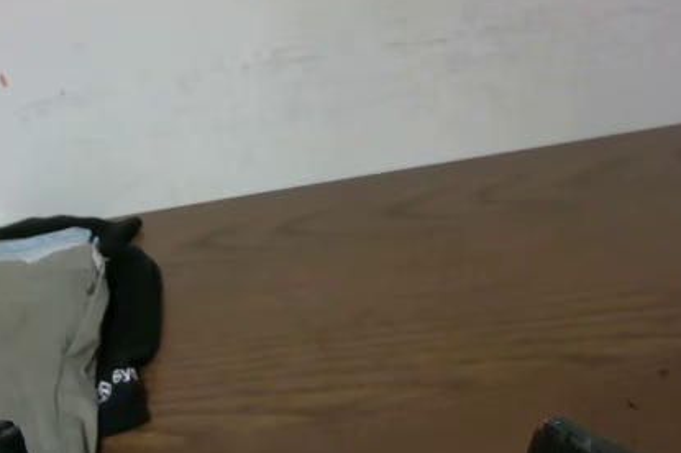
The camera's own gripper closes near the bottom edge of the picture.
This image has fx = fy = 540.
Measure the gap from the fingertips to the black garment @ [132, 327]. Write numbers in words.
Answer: Thirteen inches
